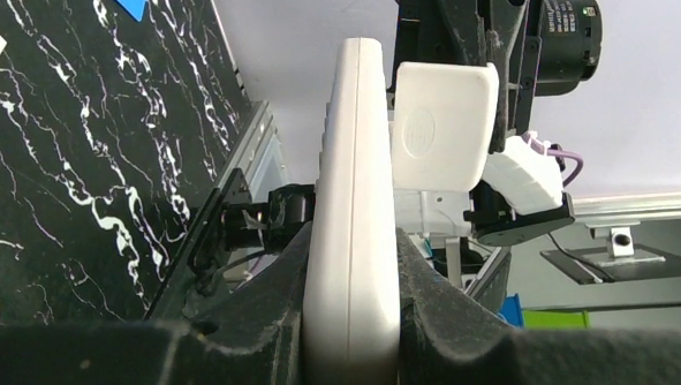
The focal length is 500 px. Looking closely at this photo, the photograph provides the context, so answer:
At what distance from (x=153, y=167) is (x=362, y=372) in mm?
523

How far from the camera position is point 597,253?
3.219 ft

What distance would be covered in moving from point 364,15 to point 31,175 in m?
0.54

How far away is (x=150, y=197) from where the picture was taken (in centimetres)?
54.7

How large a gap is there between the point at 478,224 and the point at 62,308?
1.781 ft

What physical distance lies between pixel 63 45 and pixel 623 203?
3.058 ft

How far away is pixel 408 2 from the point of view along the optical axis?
244mm

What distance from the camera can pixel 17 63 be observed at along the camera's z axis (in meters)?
0.39

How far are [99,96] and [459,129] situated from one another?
1.363 ft

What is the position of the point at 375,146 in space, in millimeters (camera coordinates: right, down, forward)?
(8, -11, 117)

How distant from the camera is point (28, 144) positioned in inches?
15.45

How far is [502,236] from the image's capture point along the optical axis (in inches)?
23.46

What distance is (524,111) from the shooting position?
0.816ft

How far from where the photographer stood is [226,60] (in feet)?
2.50

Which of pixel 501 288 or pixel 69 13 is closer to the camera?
pixel 69 13

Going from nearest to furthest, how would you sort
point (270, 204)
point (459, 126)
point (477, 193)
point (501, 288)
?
point (459, 126), point (477, 193), point (270, 204), point (501, 288)

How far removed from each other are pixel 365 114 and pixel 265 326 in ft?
0.23

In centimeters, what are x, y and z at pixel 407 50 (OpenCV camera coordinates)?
(3.5, -7.4, 25.4)

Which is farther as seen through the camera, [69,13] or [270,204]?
[270,204]

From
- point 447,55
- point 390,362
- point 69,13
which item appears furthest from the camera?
point 69,13

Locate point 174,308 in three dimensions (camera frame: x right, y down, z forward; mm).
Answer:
(-38, 27, 118)

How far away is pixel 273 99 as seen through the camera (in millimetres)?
895

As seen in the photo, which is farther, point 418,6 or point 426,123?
point 418,6
